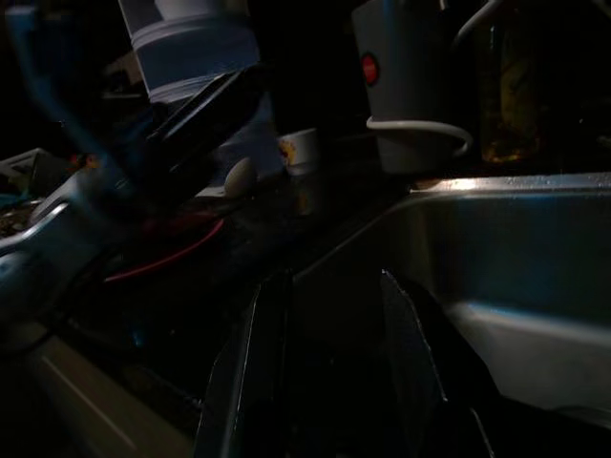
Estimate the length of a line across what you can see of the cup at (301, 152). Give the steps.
Actual size ≈ 7.4 cm
Edge pixels: (283, 156), (319, 149)
Size in the image = sqrt((319 - 283)^2 + (156 - 149)^2) = 37 px
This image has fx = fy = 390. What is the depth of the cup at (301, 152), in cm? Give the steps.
Depth = focal length * actual size / size in the image = 390 * 7.4 / 37 = 78.0 cm
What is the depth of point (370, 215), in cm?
48.5
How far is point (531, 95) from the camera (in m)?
0.465
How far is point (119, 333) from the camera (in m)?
0.281
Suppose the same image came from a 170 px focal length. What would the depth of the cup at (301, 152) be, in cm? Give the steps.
Depth = focal length * actual size / size in the image = 170 * 7.4 / 37 = 34.0 cm
